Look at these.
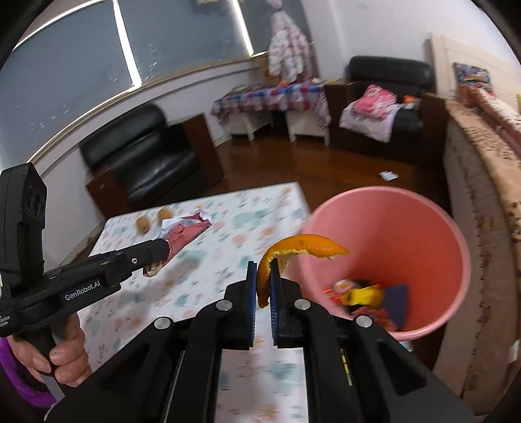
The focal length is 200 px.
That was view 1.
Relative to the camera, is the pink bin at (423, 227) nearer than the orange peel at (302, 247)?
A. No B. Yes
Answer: A
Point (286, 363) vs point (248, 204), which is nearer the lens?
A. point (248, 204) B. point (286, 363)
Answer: B
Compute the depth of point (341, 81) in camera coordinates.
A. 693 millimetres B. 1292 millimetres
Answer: B
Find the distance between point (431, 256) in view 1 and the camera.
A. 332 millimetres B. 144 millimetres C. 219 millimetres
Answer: C
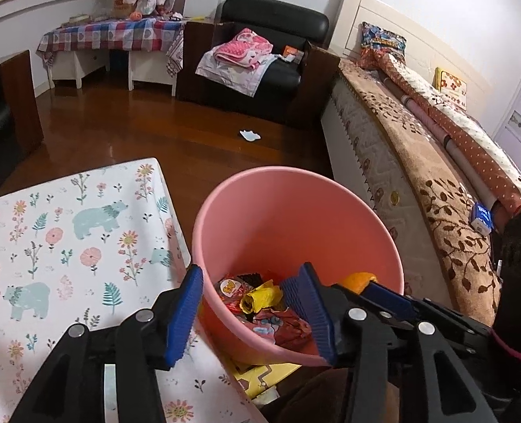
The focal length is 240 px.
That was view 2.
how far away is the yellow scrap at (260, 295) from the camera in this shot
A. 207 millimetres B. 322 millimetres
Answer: B
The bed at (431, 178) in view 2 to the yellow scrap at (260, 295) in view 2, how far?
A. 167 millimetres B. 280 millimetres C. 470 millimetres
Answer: C
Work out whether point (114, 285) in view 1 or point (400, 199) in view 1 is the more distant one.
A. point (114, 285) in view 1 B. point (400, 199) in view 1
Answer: B
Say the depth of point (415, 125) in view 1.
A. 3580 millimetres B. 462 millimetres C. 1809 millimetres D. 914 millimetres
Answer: D
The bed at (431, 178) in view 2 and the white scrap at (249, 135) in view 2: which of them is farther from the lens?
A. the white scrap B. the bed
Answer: A
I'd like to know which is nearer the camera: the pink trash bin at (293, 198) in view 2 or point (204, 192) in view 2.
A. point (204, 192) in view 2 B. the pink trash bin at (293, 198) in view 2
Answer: B
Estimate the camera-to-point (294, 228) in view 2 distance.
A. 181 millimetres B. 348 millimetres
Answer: B
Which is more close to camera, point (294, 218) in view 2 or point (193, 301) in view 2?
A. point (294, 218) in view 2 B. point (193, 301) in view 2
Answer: B
